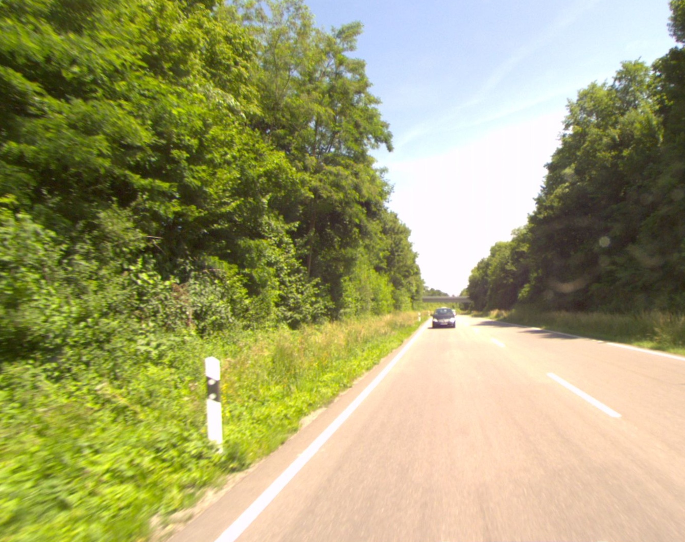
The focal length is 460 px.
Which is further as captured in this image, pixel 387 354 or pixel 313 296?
pixel 313 296

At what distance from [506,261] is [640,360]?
63492mm

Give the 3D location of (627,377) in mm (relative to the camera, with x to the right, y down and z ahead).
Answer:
(6056, 2230, 8685)

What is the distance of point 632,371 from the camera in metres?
9.45

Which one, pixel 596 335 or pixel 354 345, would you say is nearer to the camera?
pixel 354 345

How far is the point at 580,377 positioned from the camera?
922 centimetres

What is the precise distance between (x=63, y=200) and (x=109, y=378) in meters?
5.08

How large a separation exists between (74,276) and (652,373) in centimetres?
1160

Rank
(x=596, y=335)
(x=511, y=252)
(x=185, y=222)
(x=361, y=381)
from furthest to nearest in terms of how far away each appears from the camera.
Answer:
(x=511, y=252)
(x=596, y=335)
(x=185, y=222)
(x=361, y=381)

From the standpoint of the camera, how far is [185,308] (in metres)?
12.0

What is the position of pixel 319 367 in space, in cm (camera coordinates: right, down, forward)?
(-47, 248, 1218)

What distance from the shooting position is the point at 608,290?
91.9 ft

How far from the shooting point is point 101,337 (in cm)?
911

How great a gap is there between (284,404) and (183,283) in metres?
5.86

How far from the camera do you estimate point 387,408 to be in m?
7.66

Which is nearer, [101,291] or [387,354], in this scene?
[101,291]

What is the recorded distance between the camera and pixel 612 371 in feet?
31.3

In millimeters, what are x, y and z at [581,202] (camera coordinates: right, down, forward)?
(18804, -5490, 33910)

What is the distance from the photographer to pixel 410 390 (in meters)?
9.30

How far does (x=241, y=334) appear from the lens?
46.9 ft

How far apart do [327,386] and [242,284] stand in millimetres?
6558

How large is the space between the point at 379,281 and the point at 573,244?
56.0 ft

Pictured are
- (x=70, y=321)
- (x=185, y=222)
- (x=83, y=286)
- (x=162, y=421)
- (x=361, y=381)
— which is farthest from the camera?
(x=185, y=222)
